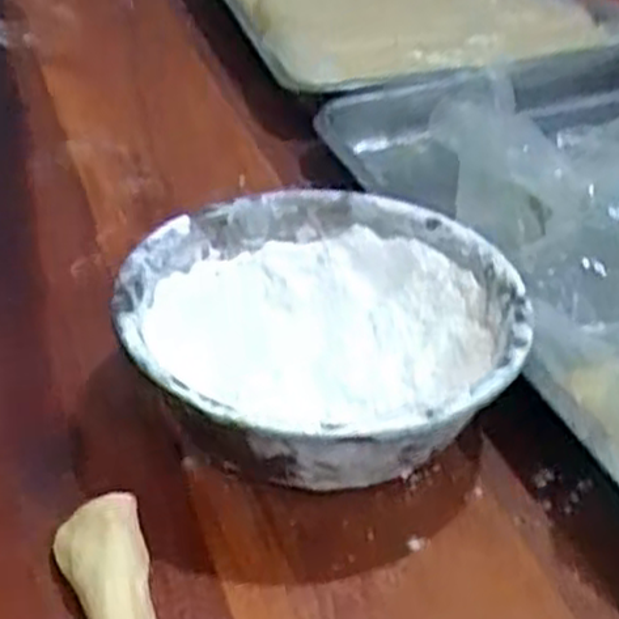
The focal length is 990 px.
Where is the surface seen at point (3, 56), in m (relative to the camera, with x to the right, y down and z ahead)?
(-0.338, -0.278, 1.101)

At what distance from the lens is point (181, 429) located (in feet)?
1.81

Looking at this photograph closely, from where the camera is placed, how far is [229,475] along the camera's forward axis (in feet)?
1.79

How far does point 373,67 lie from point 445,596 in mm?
585

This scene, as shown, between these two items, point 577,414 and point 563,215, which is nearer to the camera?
point 577,414

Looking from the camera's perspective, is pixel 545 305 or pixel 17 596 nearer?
pixel 17 596

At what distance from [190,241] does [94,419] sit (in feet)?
0.40

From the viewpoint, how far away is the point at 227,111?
106.9cm

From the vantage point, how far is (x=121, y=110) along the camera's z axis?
102.5 cm

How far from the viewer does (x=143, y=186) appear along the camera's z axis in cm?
79.7

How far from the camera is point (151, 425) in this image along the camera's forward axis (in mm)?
560

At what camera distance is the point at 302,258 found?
637 mm

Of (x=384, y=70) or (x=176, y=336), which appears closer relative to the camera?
(x=176, y=336)

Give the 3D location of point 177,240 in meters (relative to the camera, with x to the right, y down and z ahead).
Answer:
(-0.080, -0.042, 0.598)

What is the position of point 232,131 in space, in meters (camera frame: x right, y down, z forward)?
(-0.083, -0.191, 1.072)

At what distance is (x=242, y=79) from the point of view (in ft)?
3.44

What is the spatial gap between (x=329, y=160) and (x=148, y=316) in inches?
12.78

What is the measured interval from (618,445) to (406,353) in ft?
0.46

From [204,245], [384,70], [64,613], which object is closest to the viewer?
[64,613]

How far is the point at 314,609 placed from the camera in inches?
18.81

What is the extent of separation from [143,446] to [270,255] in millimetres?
152

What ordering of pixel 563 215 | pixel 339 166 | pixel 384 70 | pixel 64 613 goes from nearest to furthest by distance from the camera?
pixel 64 613, pixel 563 215, pixel 339 166, pixel 384 70

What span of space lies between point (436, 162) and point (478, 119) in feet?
0.25
